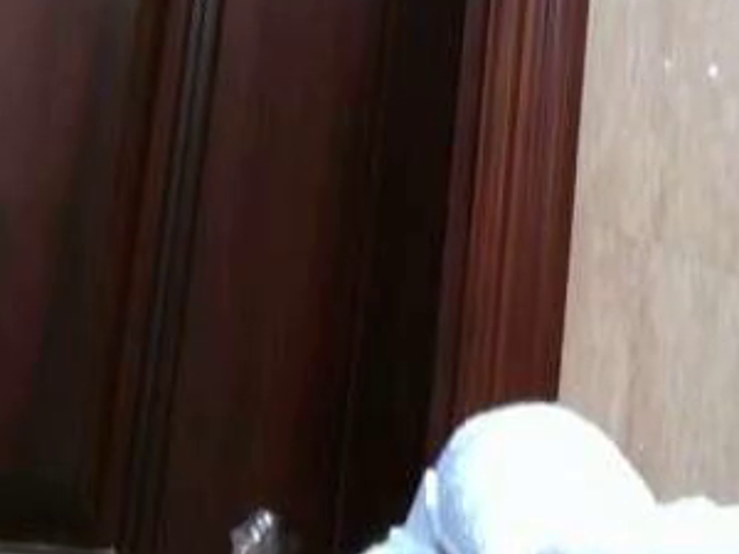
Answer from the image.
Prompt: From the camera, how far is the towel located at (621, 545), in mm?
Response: Somewhere near 192 millimeters.

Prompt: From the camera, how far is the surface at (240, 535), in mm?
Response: Somewhere near 485 millimeters.

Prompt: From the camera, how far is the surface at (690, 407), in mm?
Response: Somewhere near 542 millimeters.

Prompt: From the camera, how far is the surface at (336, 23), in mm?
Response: Somewhere near 539 millimeters.

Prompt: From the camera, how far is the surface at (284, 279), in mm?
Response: Somewhere near 511 millimeters.

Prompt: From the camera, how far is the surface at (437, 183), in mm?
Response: Somewhere near 483 millimeters.

